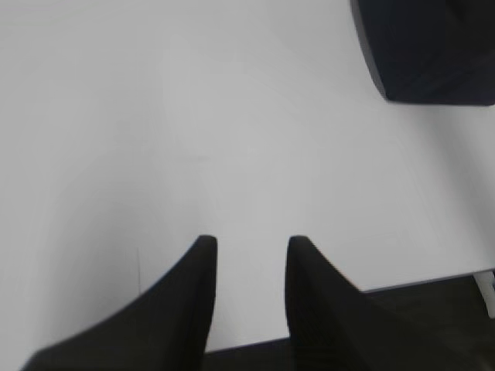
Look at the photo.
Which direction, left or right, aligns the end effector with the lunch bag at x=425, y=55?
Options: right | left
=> right
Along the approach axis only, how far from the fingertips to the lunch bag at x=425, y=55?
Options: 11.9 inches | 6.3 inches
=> 11.9 inches
